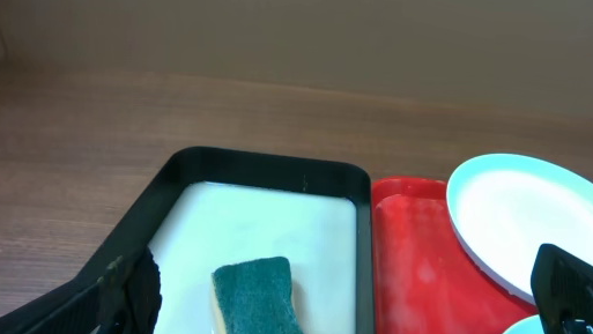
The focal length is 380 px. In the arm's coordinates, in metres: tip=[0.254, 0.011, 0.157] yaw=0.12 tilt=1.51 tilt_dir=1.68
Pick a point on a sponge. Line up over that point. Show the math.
Sponge: pixel (251, 283)
Going straight down, the gripper lands: below the image
Error right in the image ≈ -0.047 m
Error up in the image ≈ 0.101 m
Image right, in the arm's axes = (cos(yaw), sin(yaw)) = (cos(0.12), sin(0.12)) = (0.993, 0.120)
Image up, in the arm's axes = (-sin(yaw), cos(yaw)) = (-0.120, 0.993)
Move = error right × image right + error up × image up = -0.047 × (0.993, 0.120) + 0.101 × (-0.120, 0.993) = (-0.059, 0.095) m
New position = tip + move = (0.254, 0.011) + (-0.059, 0.095) = (0.195, 0.106) m
Distance to move = √((-0.059)² + 0.095²) = 0.112 m
Lined up to begin with (within 0.02 m)? 0.112 ≥ 0.02, so no
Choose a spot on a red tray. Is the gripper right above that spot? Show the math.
Red tray: pixel (439, 299)
Going straight down, the gripper lands: below the image
Error right in the image ≈ 0.092 m
Error up in the image ≈ 0.122 m
Image right, in the arm's axes = (cos(yaw), sin(yaw)) = (cos(0.12), sin(0.12)) = (0.993, 0.120)
Image up, in the arm's axes = (-sin(yaw), cos(yaw)) = (-0.120, 0.993)
Move = error right × image right + error up × image up = 0.092 × (0.993, 0.120) + 0.122 × (-0.120, 0.993) = (0.077, 0.132) m
New position = tip + move = (0.254, 0.011) + (0.077, 0.132) = (0.331, 0.143) m
Distance to move = √(0.077² + 0.132²) = 0.153 m
Lined up (within 0.02 m)? 0.153 ≥ 0.02, so no
